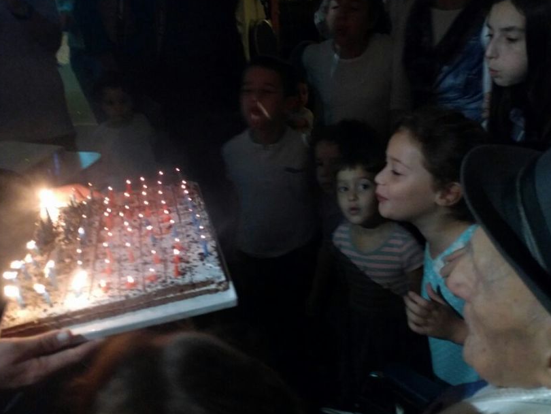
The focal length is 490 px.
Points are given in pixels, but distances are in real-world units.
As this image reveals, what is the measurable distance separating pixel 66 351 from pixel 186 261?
1.06ft

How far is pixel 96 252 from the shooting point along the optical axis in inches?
49.8

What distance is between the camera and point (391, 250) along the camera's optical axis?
58.8 inches

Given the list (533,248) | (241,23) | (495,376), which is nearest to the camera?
(533,248)

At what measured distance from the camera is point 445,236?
1.32m

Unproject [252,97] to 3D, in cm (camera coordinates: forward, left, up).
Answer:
(175, 8, 40)

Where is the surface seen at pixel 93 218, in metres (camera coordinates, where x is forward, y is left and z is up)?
(1.42, 0.53, -0.03)

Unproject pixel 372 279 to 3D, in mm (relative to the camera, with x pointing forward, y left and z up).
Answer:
(1532, -307, -229)

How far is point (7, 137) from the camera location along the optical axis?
1.15 metres

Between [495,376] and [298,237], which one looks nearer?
[495,376]

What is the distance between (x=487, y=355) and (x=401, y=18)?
1500mm

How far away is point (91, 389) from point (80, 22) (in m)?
1.11

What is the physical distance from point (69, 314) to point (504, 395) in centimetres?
83

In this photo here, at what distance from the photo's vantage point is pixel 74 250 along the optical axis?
1275mm

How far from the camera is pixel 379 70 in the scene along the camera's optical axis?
186cm

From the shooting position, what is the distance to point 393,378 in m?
1.13

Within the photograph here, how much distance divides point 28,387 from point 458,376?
1015 mm

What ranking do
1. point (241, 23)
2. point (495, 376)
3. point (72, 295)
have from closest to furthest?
point (495, 376)
point (72, 295)
point (241, 23)

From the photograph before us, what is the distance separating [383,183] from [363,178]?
14 centimetres

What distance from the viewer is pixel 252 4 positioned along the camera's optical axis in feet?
6.15

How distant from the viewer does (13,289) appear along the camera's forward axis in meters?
1.05

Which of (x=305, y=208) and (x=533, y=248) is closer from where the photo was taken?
(x=533, y=248)

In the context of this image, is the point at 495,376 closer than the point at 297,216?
Yes
